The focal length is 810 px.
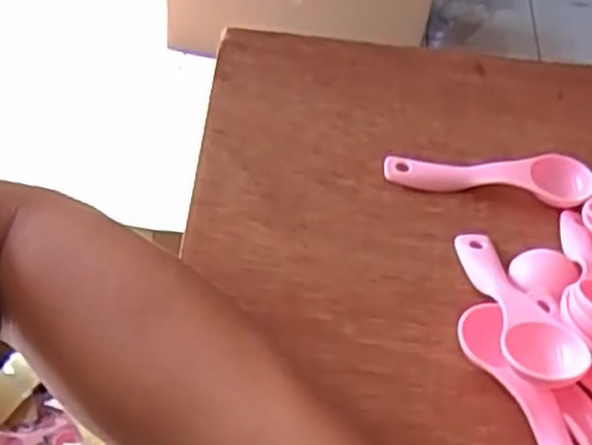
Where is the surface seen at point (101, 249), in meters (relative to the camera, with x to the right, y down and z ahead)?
(-0.082, 0.012, 0.340)

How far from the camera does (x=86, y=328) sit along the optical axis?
0.305m

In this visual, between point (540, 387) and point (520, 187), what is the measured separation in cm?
14.3

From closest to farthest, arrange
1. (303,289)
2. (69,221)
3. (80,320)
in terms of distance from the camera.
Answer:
1. (80,320)
2. (69,221)
3. (303,289)

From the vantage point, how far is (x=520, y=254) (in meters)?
0.429

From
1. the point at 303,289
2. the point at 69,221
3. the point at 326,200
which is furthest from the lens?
the point at 326,200

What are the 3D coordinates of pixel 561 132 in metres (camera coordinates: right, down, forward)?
(0.171, -0.057, 0.526)

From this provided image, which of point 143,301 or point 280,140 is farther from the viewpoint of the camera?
point 280,140

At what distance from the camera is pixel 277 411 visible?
0.925 ft

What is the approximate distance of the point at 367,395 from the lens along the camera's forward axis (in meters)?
0.366

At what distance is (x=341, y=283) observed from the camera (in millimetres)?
411

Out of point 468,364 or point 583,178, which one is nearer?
point 468,364

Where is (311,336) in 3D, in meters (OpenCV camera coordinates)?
(0.007, 0.055, 0.388)

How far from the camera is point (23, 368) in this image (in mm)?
1095

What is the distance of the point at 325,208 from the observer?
44.6cm

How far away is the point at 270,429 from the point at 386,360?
11.2 centimetres

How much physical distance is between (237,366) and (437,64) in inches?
12.57

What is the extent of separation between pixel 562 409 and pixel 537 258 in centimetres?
8.7

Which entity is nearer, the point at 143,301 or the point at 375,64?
the point at 143,301

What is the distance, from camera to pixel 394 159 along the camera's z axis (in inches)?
18.53

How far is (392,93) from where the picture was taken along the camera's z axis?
1.724ft

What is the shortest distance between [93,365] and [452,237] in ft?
0.703

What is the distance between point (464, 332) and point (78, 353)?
17.4 centimetres
